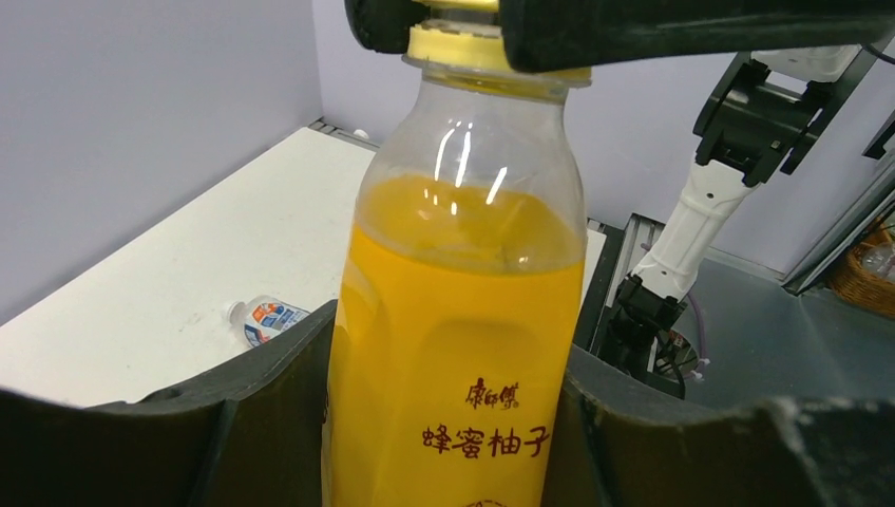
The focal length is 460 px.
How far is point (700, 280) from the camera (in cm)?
79.4
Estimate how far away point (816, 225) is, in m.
0.76
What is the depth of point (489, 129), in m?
0.08
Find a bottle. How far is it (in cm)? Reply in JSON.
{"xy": [461, 295], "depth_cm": 7.6}
